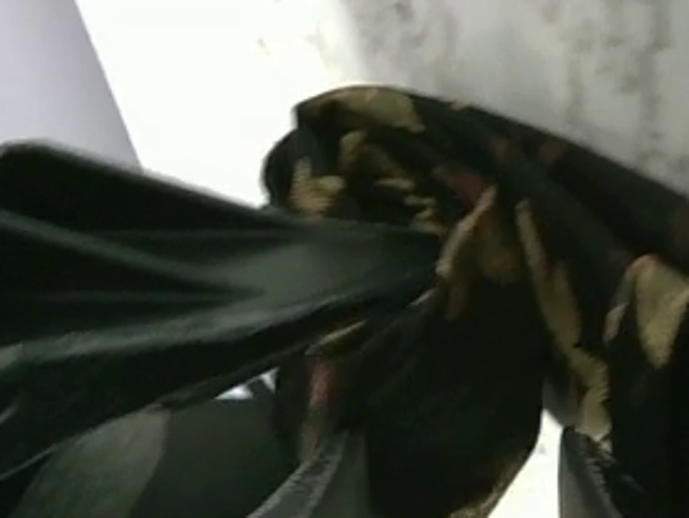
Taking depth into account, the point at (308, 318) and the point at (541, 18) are 2.2 inches apart.
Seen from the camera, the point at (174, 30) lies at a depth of 14.9 inches.
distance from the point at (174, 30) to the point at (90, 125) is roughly 12.5 inches
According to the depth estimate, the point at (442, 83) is 7.1 inches from the camera.
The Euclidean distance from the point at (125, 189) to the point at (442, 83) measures 2.3 inches.
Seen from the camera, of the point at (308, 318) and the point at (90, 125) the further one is the point at (90, 125).
